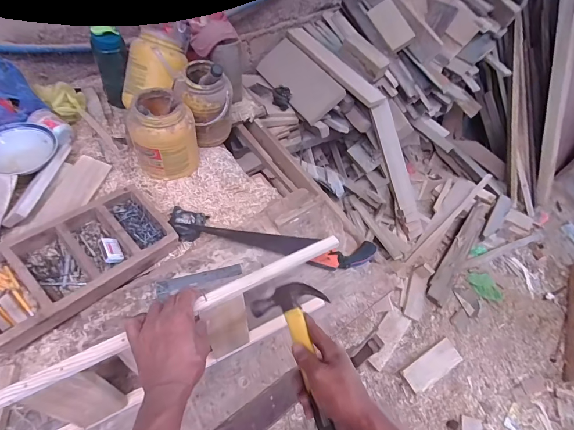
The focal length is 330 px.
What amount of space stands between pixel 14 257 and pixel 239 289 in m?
0.475

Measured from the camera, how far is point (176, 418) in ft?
1.157

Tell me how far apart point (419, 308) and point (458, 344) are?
22.8cm

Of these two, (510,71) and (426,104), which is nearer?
(426,104)

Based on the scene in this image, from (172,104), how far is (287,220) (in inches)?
15.62

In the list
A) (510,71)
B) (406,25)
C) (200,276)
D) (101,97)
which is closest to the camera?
(200,276)

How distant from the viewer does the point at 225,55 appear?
985mm

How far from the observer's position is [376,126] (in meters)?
1.400

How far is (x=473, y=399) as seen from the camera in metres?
1.365

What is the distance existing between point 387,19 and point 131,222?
1375mm

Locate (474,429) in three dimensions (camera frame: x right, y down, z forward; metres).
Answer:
(0.737, 0.844, 1.302)

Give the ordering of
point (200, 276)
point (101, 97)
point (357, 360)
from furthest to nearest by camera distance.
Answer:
point (357, 360) → point (101, 97) → point (200, 276)

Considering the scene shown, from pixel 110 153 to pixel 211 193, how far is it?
0.293 metres

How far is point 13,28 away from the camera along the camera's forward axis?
3.199ft

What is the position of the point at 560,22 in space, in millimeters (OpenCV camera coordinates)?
(1162, -817, 1405)

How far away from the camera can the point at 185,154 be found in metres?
0.861

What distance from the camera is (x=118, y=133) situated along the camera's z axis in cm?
96.3

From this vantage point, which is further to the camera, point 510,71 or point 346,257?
point 510,71

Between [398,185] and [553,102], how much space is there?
33.46 inches

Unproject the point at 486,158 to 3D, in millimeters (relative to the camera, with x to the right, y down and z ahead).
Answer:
(1147, -322, 1904)

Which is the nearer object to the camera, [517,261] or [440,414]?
[440,414]

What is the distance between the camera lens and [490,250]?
1683 millimetres

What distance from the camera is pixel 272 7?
1396 millimetres
